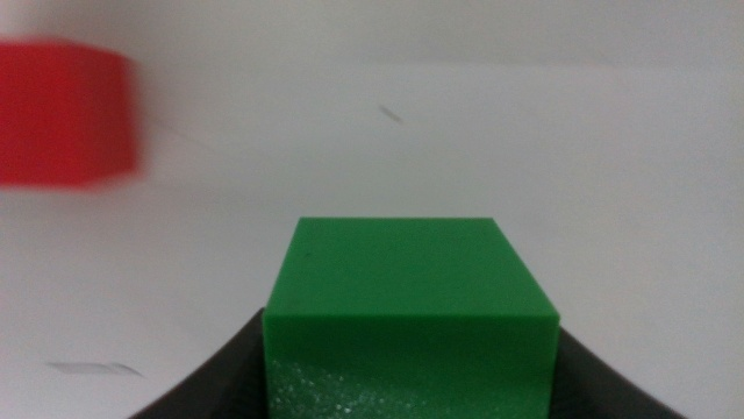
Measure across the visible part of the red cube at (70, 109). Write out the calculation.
True span ~ 4.7 cm
Endpoints: (70, 41), (70, 189)
Span in the image = 189 - 41 = 148 px
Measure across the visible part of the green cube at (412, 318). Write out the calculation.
True span ~ 5.8 cm
Endpoints: (263, 318), (559, 318)
Span in the image = 559 - 263 = 296 px
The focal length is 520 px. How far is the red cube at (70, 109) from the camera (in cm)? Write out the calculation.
Depth = focal length * true span / span in the image = 520 * 4.7 / 148 = 16.5 cm
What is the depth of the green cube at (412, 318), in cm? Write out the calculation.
Depth = focal length * true span / span in the image = 520 * 5.8 / 296 = 10.2 cm
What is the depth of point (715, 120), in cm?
24.5
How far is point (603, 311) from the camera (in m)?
0.261
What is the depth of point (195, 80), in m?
0.233
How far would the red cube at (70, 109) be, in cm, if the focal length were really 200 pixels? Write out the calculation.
Depth = focal length * true span / span in the image = 200 * 4.7 / 148 = 6.4 cm
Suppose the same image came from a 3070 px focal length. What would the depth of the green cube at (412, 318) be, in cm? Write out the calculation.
Depth = focal length * true span / span in the image = 3070 * 5.8 / 296 = 60.2 cm
